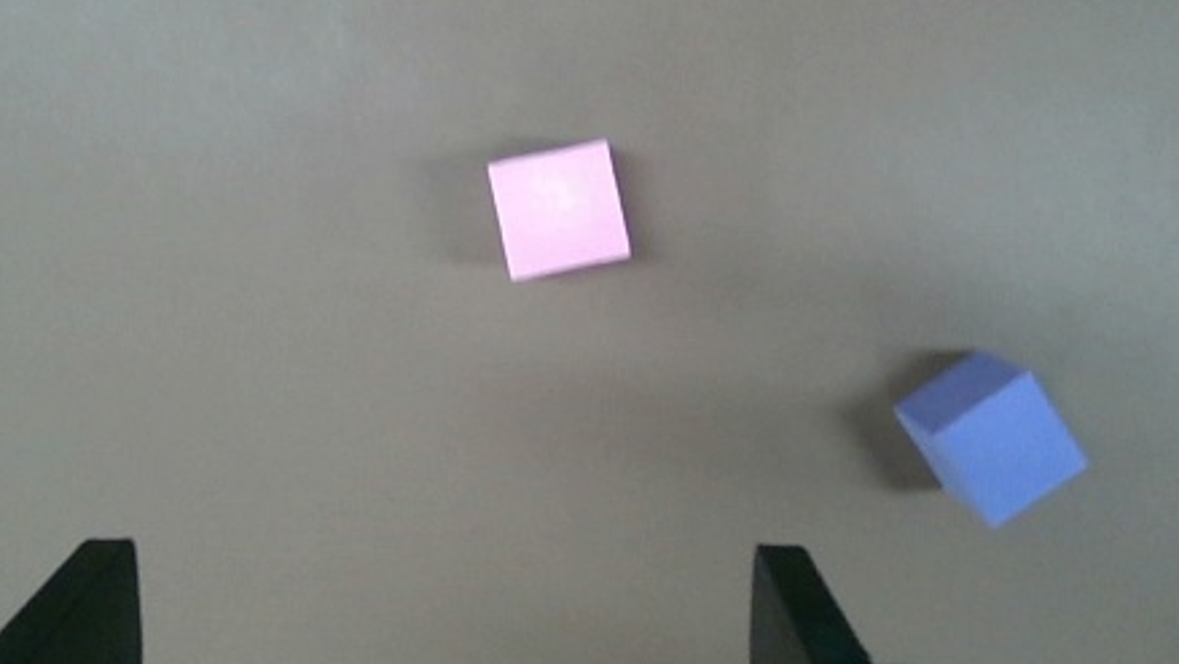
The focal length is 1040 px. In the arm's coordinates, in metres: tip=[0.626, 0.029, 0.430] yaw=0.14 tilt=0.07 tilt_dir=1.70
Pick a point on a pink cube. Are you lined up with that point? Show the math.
Pink cube: at (559, 200)
Spot straight below the gripper: (494, 306)
Offset right in the picture ≈ 0.036 m
Offset up in the picture ≈ 0.061 m
Picture right, in the arm's axes = (cos(yaw), sin(yaw)) = (cos(0.14), sin(0.14)) = (0.990, 0.140)
Picture up, in the arm's axes = (-sin(yaw), cos(yaw)) = (-0.140, 0.990)
Move = offset right * picture right + offset up * picture up = 0.036 * (0.990, 0.140) + 0.061 * (-0.140, 0.990) = (0.027, 0.065) m
Goal = tip + move = (0.626, 0.029) + (0.027, 0.065) = (0.653, 0.094) m
Length of the move = sqrt(0.027^2 + 0.065^2) = 0.070 m
Lined up (within 0.02 m)? 0.070 >= 0.02, so no
